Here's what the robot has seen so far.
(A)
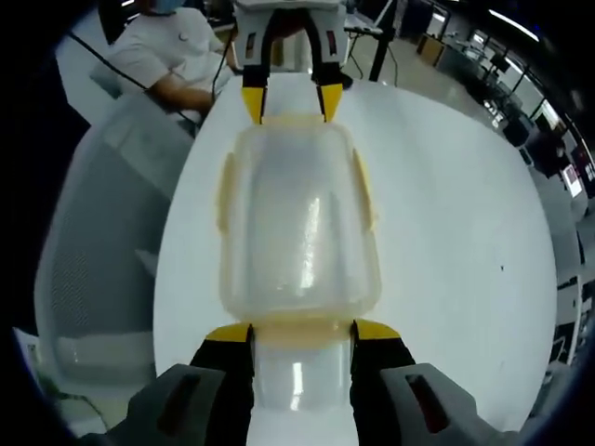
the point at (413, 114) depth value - 351 millimeters
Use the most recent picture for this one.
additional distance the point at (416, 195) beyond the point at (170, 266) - 48 millimeters
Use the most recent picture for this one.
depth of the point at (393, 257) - 232 millimeters
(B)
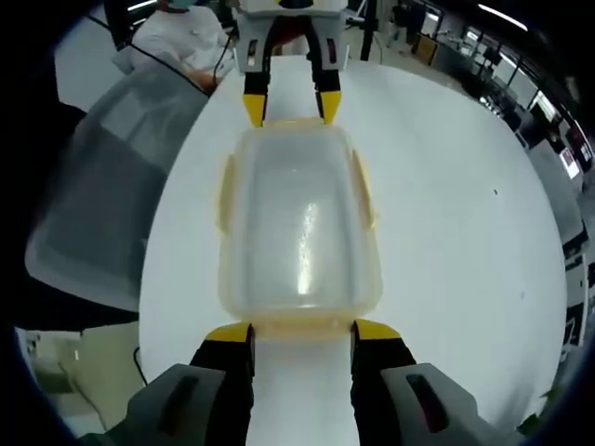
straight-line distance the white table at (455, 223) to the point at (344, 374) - 243 millimeters
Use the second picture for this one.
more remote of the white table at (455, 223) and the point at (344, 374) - The white table at (455, 223)
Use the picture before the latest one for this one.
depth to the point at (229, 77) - 555 millimeters
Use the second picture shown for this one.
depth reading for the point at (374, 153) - 258 millimeters
